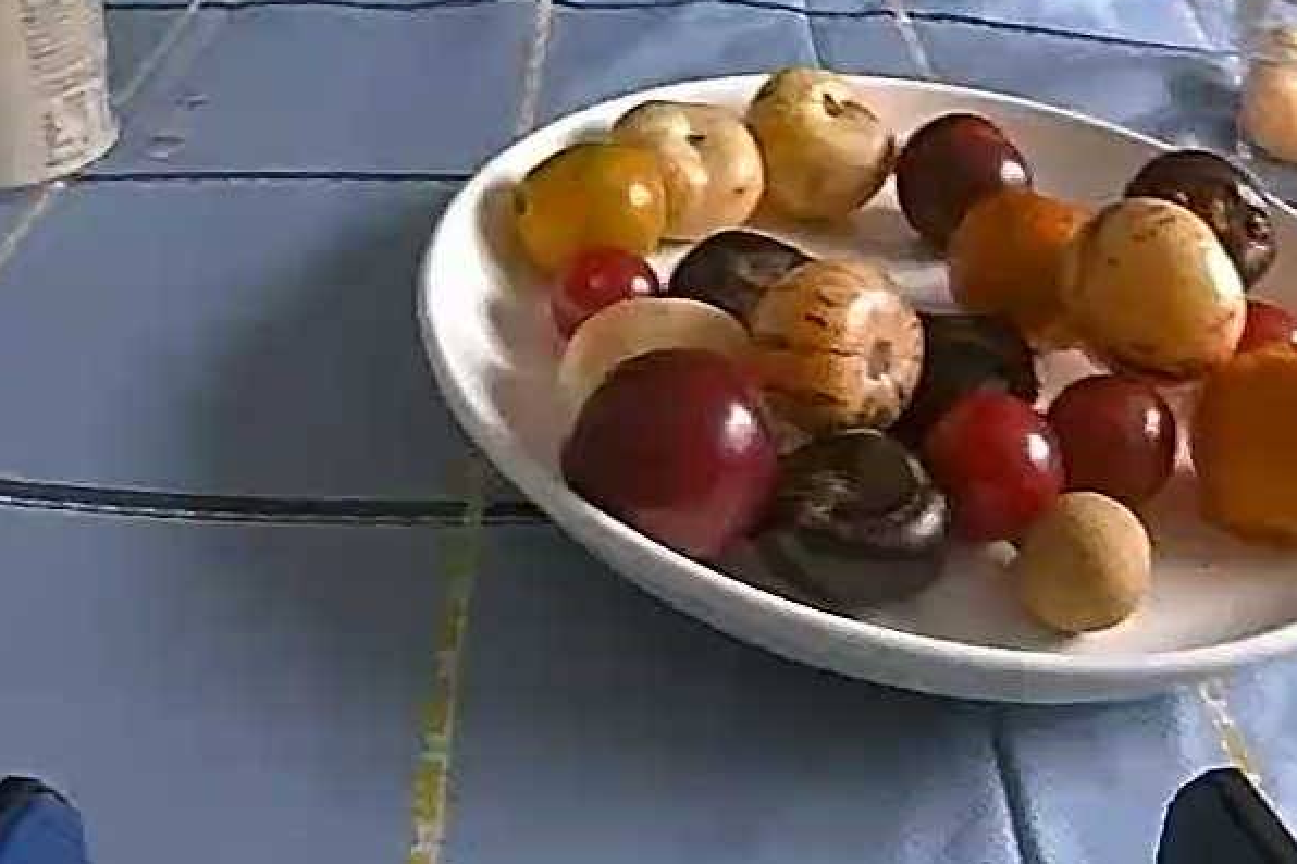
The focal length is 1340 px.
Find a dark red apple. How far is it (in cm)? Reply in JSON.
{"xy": [673, 451], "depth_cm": 24.1}
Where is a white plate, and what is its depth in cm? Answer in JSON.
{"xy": [490, 321], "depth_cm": 31.3}
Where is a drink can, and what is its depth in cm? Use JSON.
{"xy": [14, 44], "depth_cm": 38.0}
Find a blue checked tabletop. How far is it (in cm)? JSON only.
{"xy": [183, 797], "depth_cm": 22.7}
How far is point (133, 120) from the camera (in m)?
0.46
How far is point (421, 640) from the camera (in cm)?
26.2
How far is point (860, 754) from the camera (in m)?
0.24
